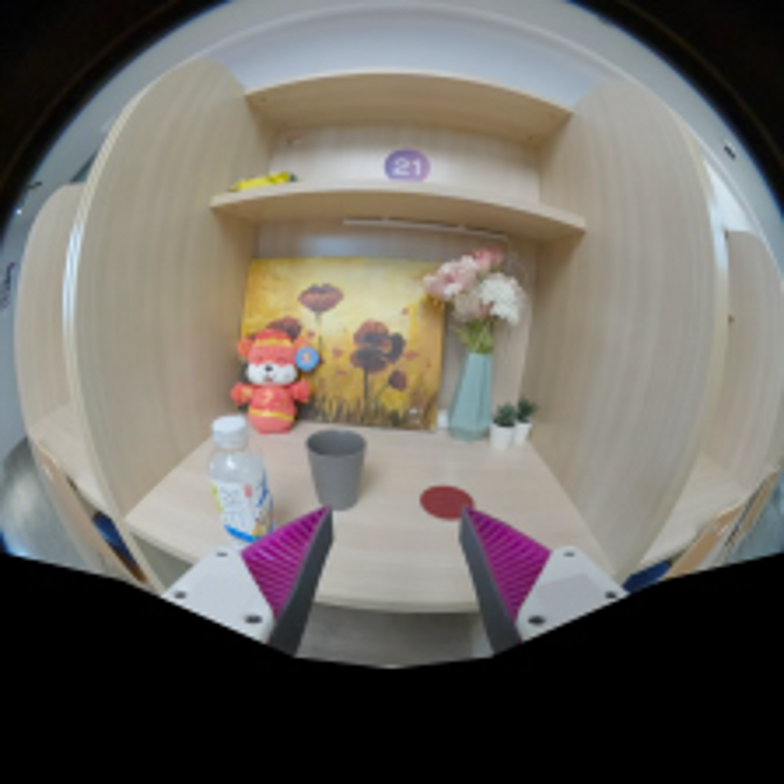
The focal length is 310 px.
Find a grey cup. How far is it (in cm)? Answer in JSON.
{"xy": [337, 467], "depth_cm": 39.4}
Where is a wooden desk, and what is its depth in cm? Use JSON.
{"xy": [386, 544], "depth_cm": 37.6}
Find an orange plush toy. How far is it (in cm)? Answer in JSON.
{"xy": [274, 376], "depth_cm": 60.6}
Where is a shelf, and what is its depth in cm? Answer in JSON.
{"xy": [386, 201], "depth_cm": 51.0}
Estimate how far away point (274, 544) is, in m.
0.108
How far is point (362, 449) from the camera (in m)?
0.414
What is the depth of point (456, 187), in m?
0.434
